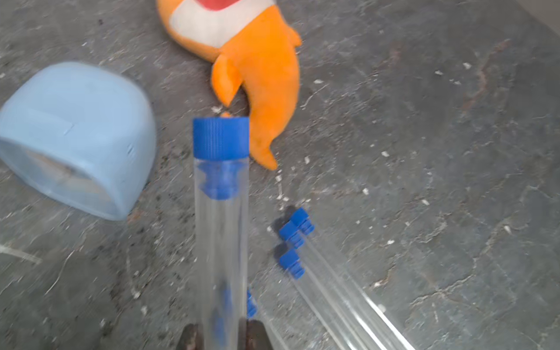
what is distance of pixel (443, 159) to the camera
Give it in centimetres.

34.9 centimetres

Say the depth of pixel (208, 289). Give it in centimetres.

8.1 centimetres

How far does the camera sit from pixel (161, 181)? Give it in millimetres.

252 millimetres

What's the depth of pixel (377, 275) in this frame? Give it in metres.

0.272 metres

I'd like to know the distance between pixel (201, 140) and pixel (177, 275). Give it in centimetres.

18.2 centimetres

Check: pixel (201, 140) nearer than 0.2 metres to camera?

Yes

